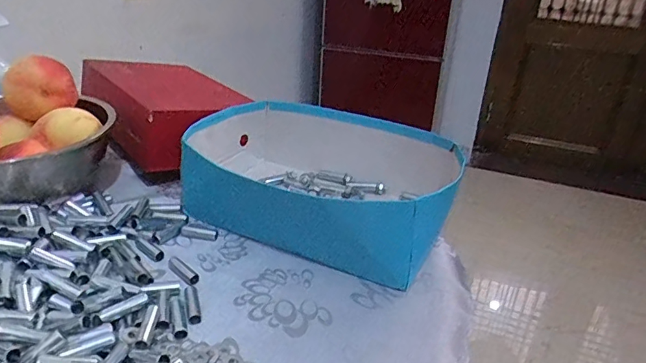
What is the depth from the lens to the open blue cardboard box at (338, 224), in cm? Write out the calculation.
Edge pixels: (182, 135), (444, 223)
Physical size across the line of sight: about 33.4 cm
Apparent size = sqrt((444 - 182)^2 + (223 - 135)^2) = 276 px
Focal length: about 470 px
Distance from the camera = focal length * physical size / apparent size = 470 * 33.4 / 276 = 56.9 cm
